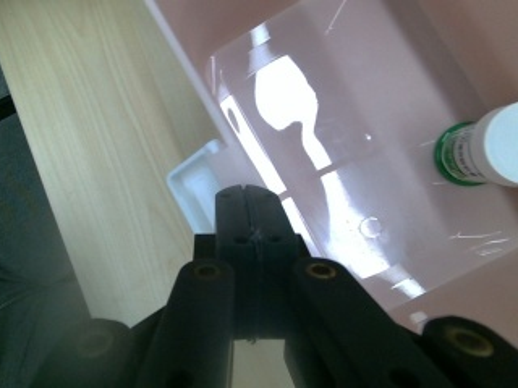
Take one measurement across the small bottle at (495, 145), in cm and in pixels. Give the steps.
Real size ≈ 3.6 cm
Opposite edges: (495, 109), (495, 183)
Size in pixels = 183 - 109 = 74 px
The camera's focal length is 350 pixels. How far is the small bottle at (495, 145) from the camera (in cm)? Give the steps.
Distance = focal length · real size / size in pixels = 350 · 3.6 / 74 = 17.0 cm
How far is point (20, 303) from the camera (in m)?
0.360
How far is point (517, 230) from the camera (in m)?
0.213
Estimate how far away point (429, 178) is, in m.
0.220
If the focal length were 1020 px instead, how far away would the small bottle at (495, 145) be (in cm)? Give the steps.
Distance = focal length · real size / size in pixels = 1020 · 3.6 / 74 = 49.6 cm
